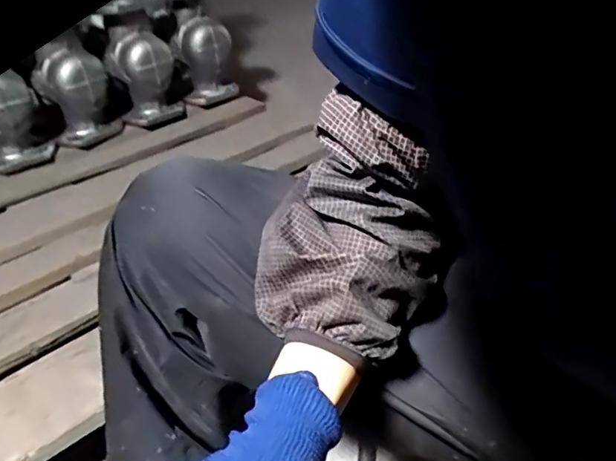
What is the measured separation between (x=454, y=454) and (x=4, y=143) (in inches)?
37.92

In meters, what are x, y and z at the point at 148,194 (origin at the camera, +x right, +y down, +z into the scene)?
(-0.117, -0.026, 0.393)

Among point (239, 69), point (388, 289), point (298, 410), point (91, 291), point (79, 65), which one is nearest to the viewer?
point (298, 410)

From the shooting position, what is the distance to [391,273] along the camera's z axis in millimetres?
328

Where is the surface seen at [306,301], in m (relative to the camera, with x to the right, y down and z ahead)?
(-0.001, 0.044, 0.325)

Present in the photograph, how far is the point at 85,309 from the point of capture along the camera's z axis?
0.788m

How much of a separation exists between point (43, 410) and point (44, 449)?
2.03 inches

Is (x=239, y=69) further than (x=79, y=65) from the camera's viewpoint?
Yes

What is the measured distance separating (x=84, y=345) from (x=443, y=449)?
1.639 ft

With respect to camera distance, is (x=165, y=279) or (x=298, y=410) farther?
(x=165, y=279)

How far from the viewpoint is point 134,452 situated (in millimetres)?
484

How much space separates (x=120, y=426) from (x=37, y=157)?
2.433ft

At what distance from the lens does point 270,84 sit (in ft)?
6.670

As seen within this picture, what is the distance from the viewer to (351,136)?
32.3 cm

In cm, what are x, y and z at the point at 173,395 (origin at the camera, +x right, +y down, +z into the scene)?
(-11.4, 14.0, 45.2)

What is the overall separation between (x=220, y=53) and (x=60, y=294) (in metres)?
0.666

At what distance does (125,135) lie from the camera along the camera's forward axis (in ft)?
3.923

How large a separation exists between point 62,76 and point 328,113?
87.9 centimetres

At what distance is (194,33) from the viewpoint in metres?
1.206

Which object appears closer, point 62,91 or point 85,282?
point 85,282

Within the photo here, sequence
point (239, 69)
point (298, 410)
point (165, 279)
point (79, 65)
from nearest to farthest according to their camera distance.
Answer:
point (298, 410)
point (165, 279)
point (79, 65)
point (239, 69)

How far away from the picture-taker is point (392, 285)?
0.329m

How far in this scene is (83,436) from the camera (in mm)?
622
